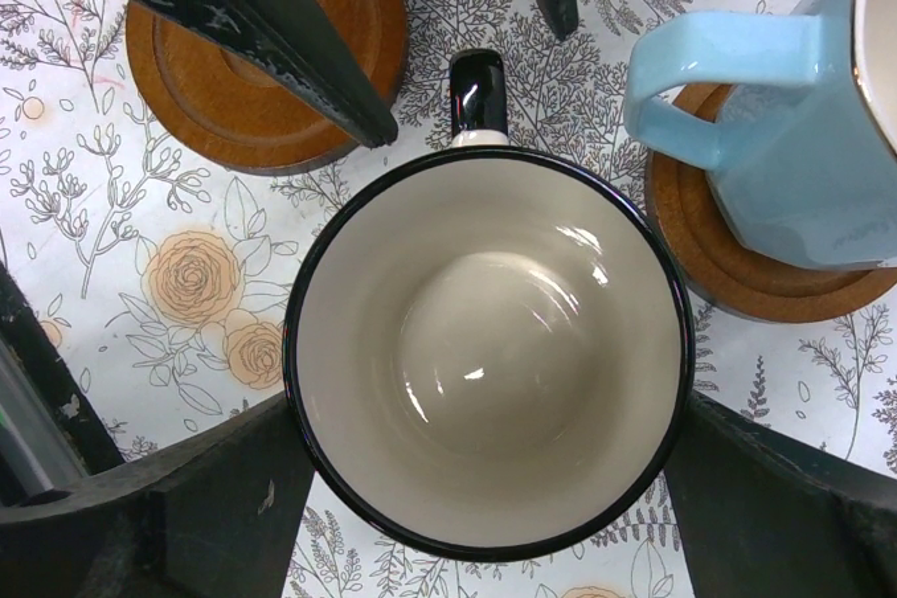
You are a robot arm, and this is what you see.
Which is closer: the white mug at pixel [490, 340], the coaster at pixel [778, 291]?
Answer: The white mug.
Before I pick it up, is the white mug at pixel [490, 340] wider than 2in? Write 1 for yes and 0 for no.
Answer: 1
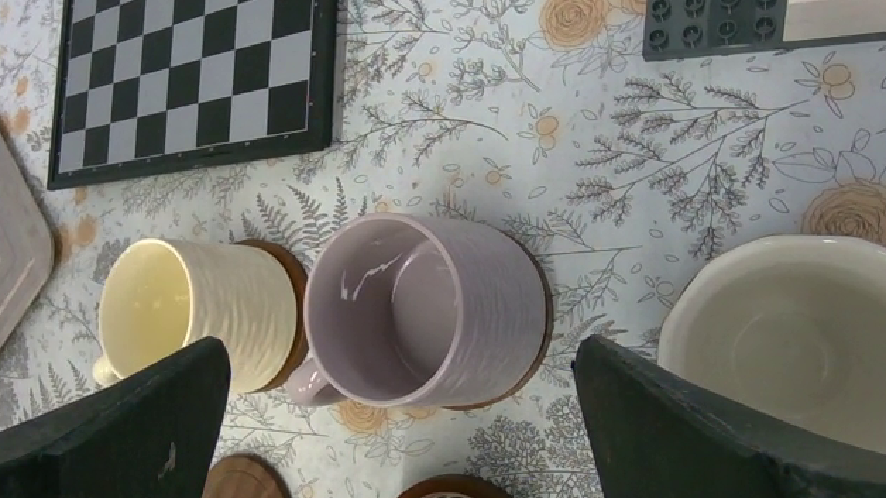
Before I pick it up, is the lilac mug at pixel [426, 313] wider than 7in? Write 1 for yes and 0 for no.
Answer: 0
